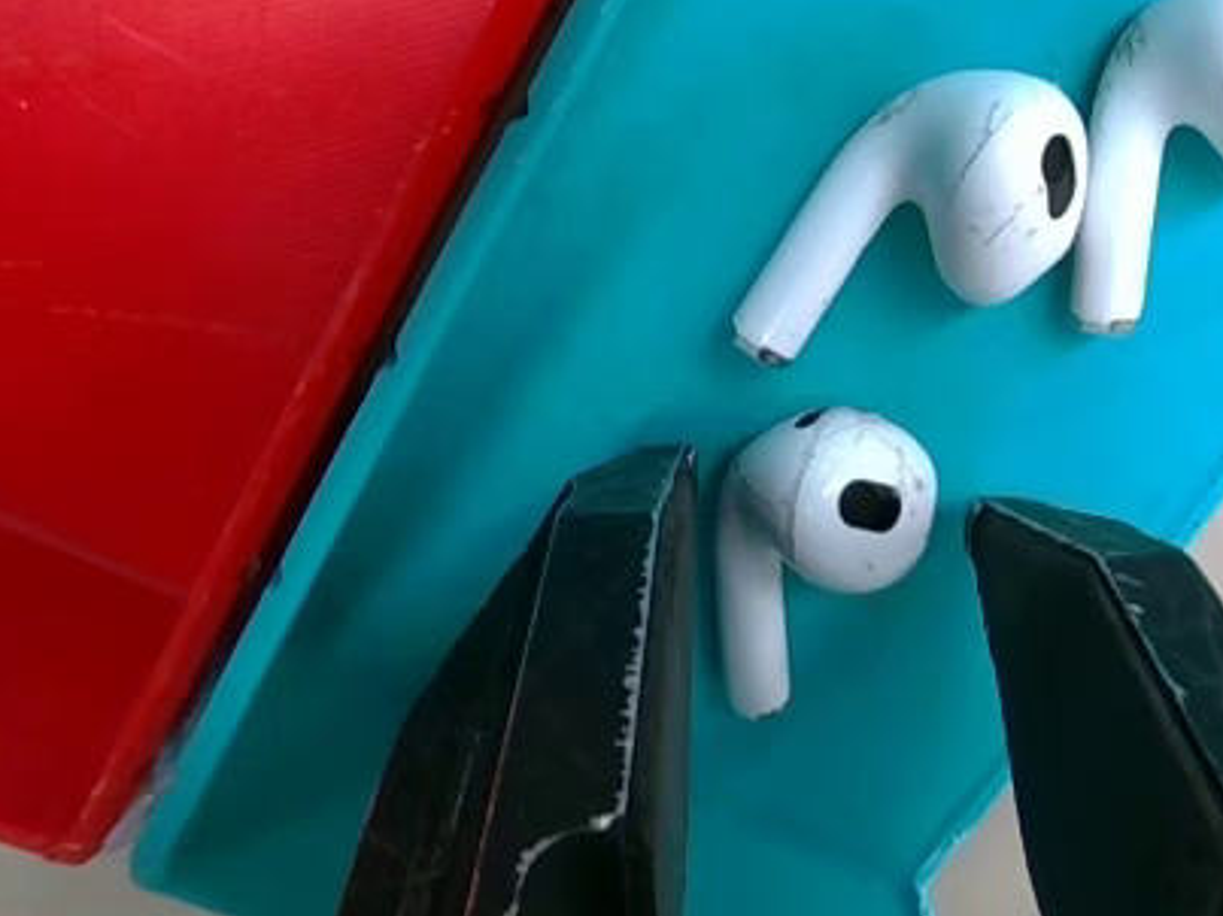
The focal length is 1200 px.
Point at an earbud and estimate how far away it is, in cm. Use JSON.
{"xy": [826, 498], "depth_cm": 9.1}
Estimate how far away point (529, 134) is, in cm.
6.8
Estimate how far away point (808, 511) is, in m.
0.09
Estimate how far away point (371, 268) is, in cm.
6.9
